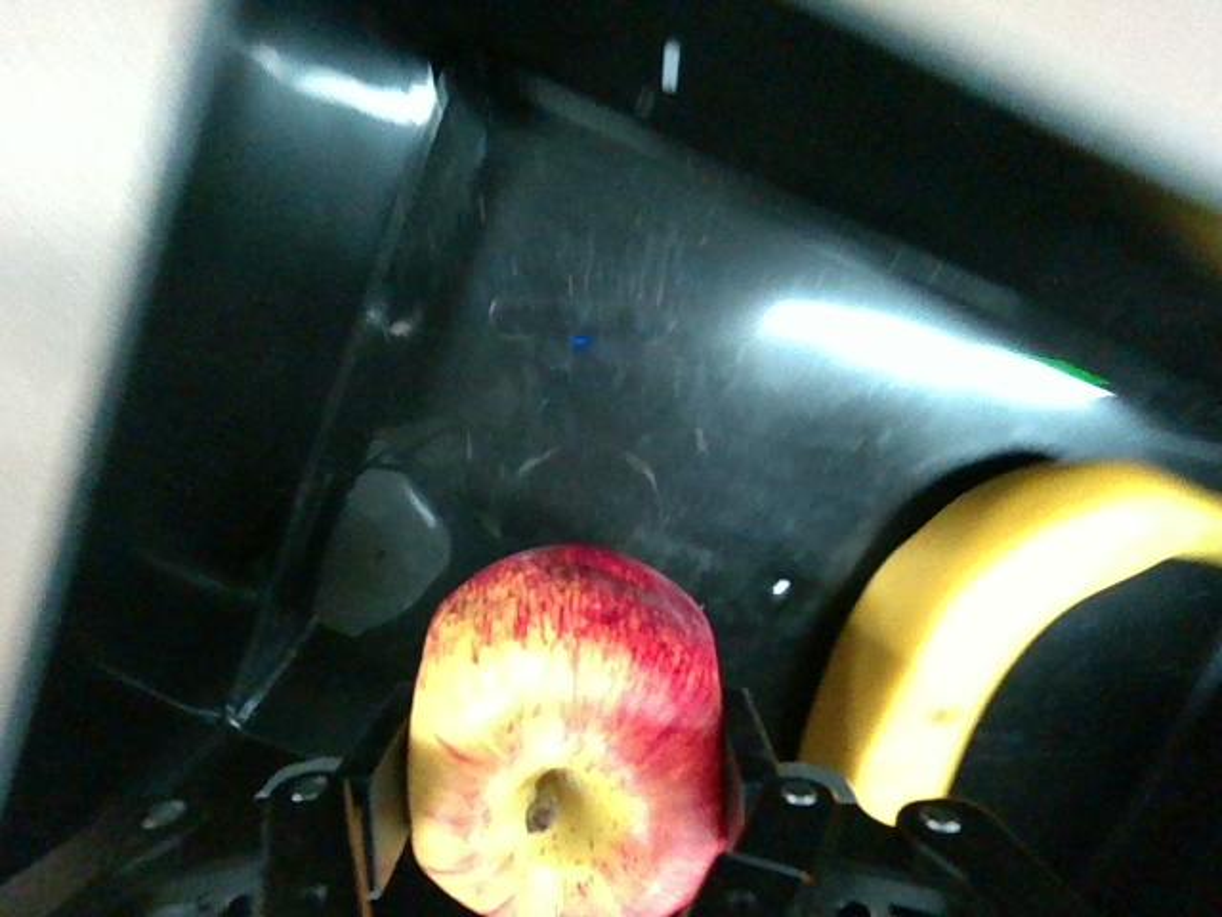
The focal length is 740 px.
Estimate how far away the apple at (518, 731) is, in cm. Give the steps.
Real size ≈ 5.7 cm
Opposite edges: (409, 731), (720, 731)
Size in pixels = 720 - 409 = 311 px
Depth = focal length · real size / size in pixels = 740 · 5.7 / 311 = 13.6 cm
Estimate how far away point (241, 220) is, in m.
0.14
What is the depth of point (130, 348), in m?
0.12
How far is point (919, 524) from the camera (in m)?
0.23
